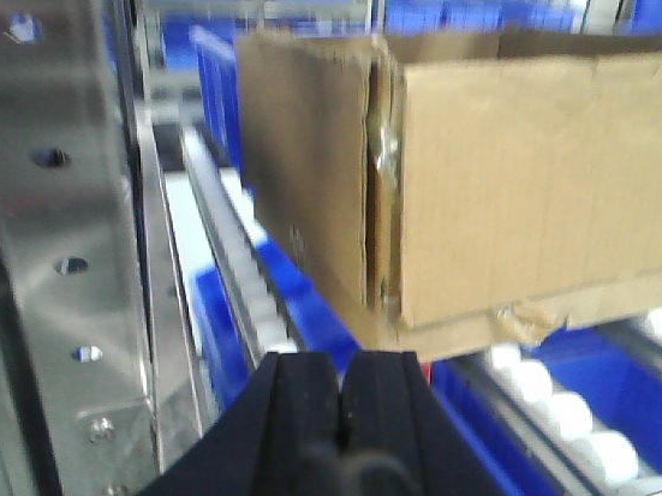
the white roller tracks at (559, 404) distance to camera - 15.2 inches.
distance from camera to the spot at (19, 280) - 9.5 inches.
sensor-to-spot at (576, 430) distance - 14.4 inches.
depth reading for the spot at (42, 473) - 11.6 inches.
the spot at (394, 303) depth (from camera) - 13.9 inches.
